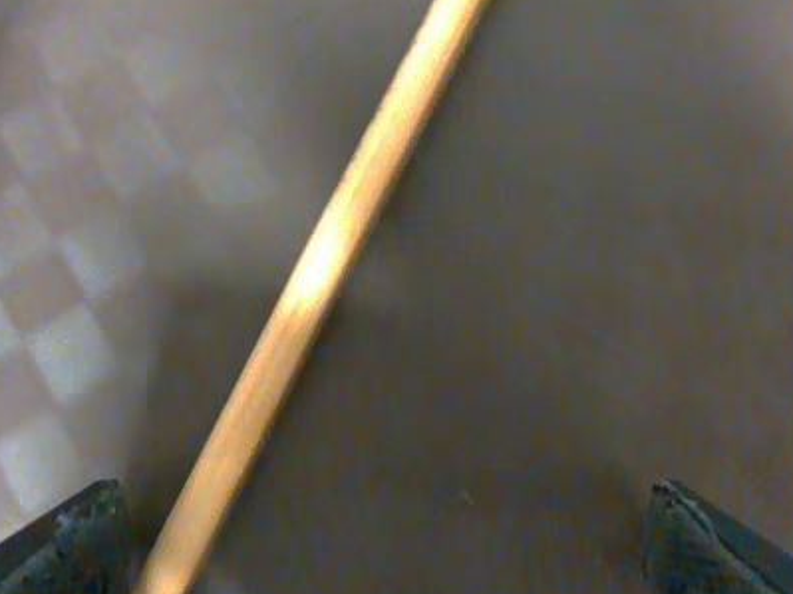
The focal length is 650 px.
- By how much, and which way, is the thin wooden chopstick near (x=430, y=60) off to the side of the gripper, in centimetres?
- right by 0.6cm
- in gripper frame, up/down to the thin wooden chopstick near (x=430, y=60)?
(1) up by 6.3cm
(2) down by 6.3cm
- 1
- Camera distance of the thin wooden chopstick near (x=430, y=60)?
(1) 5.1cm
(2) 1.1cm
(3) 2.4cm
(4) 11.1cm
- 4
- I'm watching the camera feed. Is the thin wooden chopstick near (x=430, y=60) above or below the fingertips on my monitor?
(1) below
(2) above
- 2
